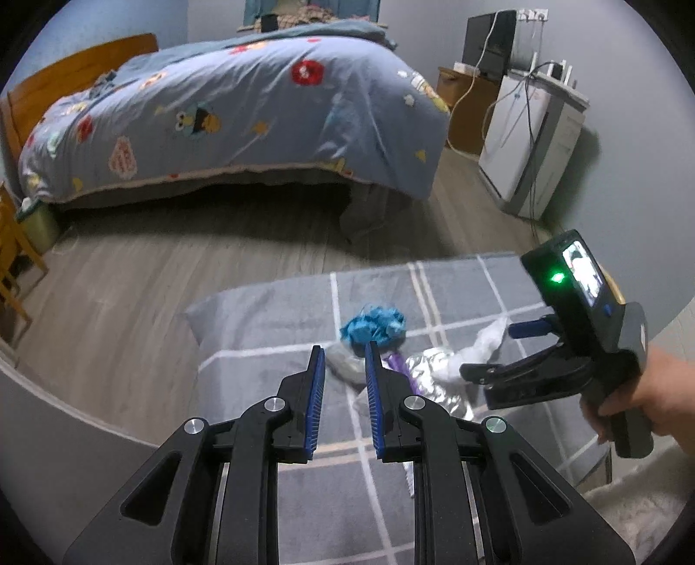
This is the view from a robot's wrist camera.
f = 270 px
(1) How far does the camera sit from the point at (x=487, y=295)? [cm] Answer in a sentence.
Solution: The point at (x=487, y=295) lies at roughly 37 centimetres from the camera.
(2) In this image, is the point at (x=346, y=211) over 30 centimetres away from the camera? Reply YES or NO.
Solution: YES.
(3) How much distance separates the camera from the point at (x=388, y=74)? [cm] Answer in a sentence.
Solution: From where the picture was taken, the point at (x=388, y=74) is about 47 centimetres away.
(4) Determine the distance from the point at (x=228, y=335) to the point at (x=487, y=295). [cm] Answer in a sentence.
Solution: Measured point to point, the point at (x=228, y=335) and the point at (x=487, y=295) are 36 centimetres apart.
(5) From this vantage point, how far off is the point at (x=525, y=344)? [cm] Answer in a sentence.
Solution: The point at (x=525, y=344) has a depth from the camera of 31 centimetres.
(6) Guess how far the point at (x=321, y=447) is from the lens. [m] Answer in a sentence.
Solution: From the viewpoint of this photo, the point at (x=321, y=447) is 0.23 metres away.
